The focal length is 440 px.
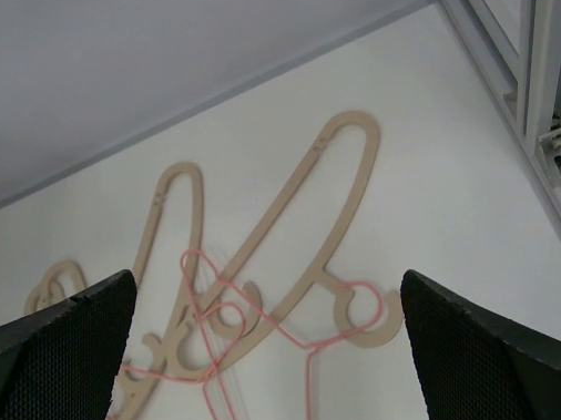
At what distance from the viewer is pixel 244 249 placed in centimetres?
59.1

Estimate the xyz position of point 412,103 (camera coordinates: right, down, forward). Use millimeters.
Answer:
(174, -140, 573)

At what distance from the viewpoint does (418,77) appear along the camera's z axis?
23.07 inches

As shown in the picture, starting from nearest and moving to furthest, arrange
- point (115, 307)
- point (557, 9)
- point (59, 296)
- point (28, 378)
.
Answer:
point (28, 378) < point (115, 307) < point (557, 9) < point (59, 296)

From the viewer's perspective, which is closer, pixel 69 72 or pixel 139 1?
pixel 139 1

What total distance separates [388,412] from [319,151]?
33.4 cm

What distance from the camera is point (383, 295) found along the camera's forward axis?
492 millimetres

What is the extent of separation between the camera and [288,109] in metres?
0.660

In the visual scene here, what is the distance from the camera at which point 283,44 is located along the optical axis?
2.257 ft

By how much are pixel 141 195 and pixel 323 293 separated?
371 mm

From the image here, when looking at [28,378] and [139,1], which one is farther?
[139,1]

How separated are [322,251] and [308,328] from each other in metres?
0.096

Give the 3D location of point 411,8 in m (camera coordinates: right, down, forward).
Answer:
(0.194, -0.297, 0.642)

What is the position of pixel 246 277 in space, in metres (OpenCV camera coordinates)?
(-0.045, 0.090, 0.577)

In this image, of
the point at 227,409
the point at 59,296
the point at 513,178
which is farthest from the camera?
the point at 59,296

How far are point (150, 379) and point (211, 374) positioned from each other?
0.304ft

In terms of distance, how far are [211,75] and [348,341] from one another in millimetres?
479

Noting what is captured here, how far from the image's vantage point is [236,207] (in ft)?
2.064

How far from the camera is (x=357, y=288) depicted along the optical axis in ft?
1.665

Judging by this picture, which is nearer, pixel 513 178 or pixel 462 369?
pixel 462 369

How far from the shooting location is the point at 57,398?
0.306 feet

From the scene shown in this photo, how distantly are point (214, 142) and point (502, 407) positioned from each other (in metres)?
0.652

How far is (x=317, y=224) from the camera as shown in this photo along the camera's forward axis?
563 millimetres
